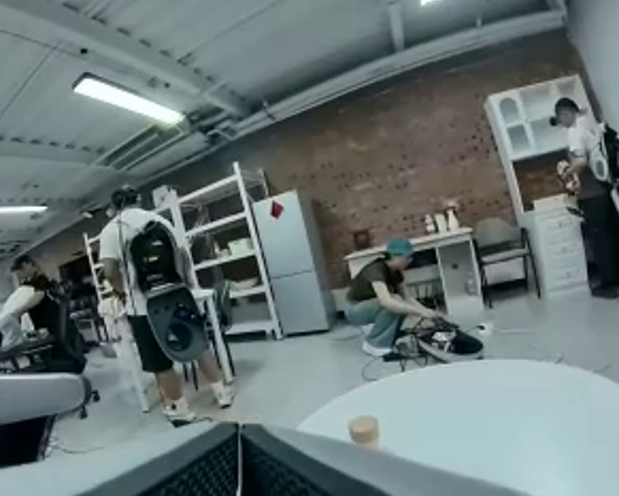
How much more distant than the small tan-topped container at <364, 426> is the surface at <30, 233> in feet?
Close to 14.4 feet.

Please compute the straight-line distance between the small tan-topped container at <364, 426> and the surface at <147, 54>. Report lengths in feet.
The distance is about 9.7 feet.

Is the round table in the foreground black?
No, it's white.

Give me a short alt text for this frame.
People working in a brick-walled workshop

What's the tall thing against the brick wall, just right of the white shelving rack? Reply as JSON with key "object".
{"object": "refrigerator"}

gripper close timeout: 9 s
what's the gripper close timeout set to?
The gripper close timeout is set to 9 s.

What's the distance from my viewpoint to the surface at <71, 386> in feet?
It's 0.6 feet away.

